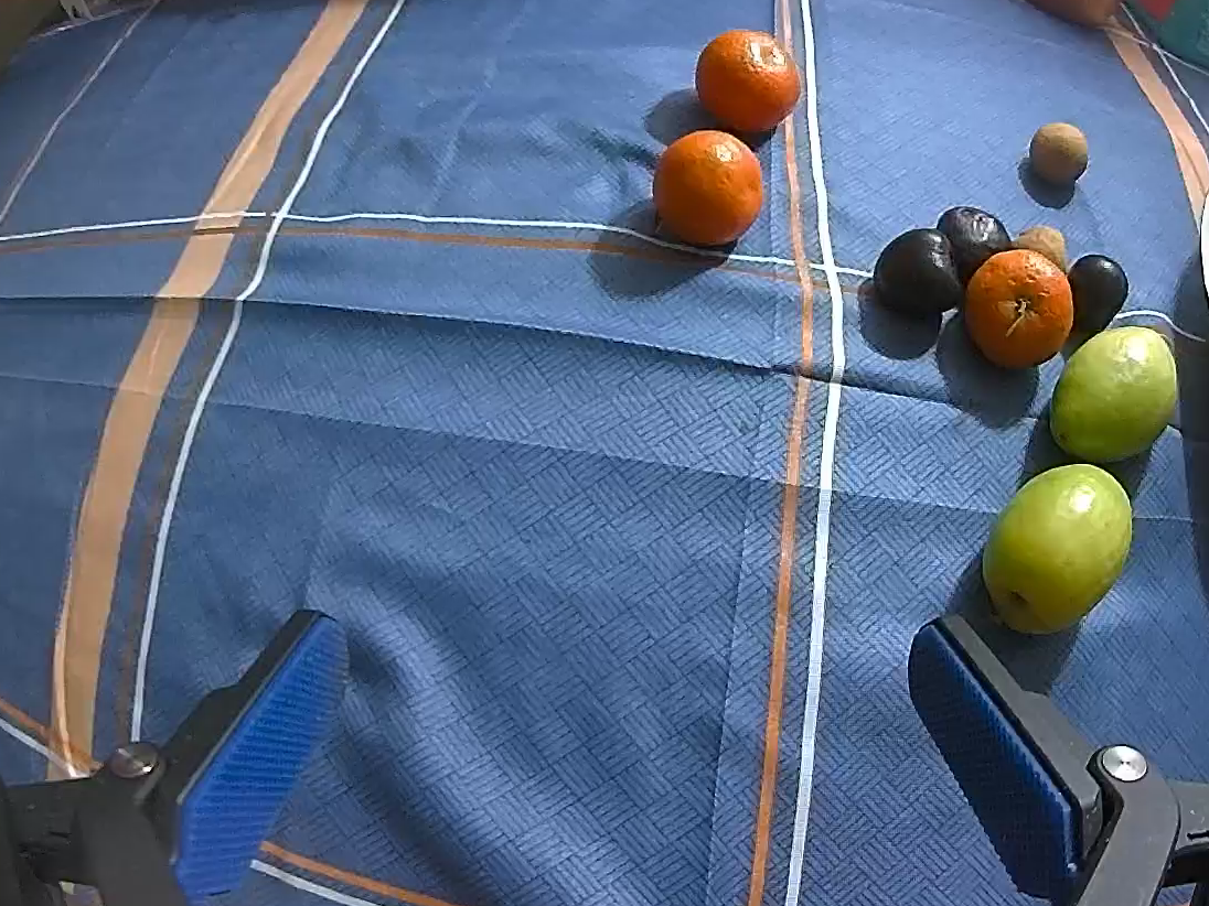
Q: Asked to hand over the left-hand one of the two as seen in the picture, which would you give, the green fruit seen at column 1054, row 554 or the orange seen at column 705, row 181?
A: the orange
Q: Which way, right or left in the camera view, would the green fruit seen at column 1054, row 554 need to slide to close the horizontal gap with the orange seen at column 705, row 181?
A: left
